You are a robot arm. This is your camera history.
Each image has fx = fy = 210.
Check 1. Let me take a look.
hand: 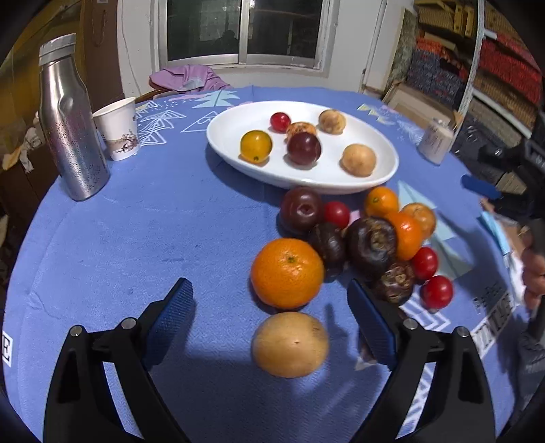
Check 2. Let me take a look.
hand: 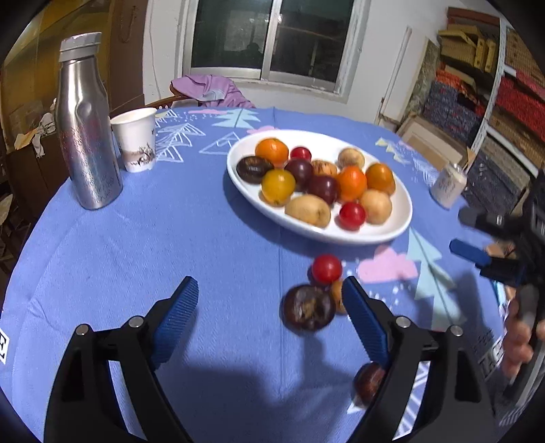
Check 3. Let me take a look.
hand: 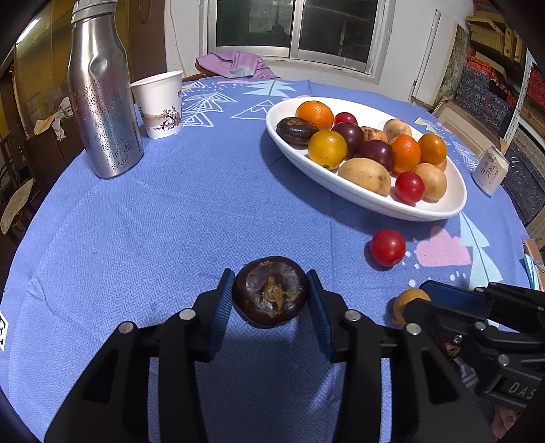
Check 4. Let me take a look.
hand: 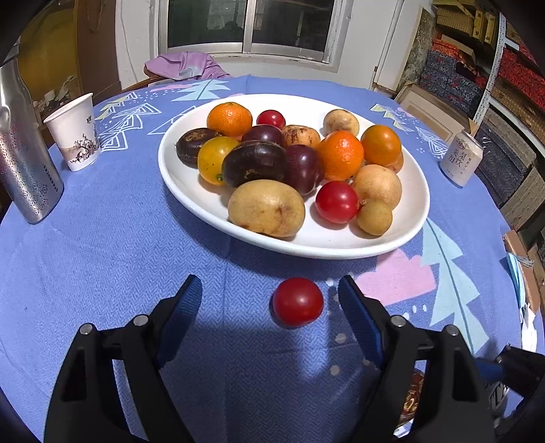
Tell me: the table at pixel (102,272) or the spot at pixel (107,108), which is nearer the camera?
the table at pixel (102,272)

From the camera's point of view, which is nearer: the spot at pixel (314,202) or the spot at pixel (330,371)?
the spot at pixel (330,371)

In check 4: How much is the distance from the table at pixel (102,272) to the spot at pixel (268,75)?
132.9 centimeters

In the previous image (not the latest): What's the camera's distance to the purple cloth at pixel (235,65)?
78.9 centimeters

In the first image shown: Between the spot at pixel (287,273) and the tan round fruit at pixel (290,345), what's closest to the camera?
the tan round fruit at pixel (290,345)

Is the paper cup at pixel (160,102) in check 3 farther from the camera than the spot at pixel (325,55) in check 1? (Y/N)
N

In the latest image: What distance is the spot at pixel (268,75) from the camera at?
104.0 centimeters

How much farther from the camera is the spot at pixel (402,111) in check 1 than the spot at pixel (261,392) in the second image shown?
97.3 centimeters

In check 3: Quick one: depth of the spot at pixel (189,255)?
13.4 centimeters

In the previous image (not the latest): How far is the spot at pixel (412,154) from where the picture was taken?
17.2 centimeters

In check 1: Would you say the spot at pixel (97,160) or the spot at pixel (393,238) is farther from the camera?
the spot at pixel (97,160)

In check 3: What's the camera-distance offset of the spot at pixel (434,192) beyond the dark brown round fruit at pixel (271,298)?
6.2 centimeters

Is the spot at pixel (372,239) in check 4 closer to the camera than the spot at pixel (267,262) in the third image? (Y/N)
N

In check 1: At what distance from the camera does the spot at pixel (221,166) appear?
24.0 centimeters

